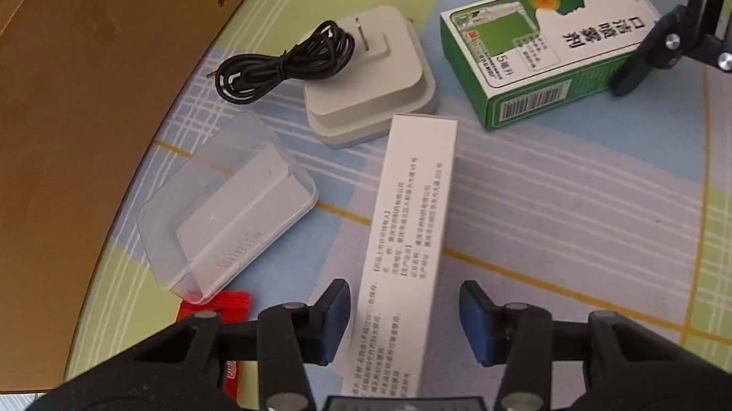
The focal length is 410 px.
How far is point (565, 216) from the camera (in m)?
0.176
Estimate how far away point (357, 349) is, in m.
0.132
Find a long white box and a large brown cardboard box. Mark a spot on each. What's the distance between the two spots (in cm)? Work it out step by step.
Long white box: pixel (413, 236), depth ≈ 14.2 cm
Large brown cardboard box: pixel (79, 75), depth ≈ 13.5 cm
Difference in the image plane ≈ 17.3 cm
Depth difference = 14.2 − 13.5 = 0.7 cm
Distance = √(difference in the image plane² + depth difference²) = √(17.3² + 0.7²) = 17.3 cm
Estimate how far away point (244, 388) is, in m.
0.162
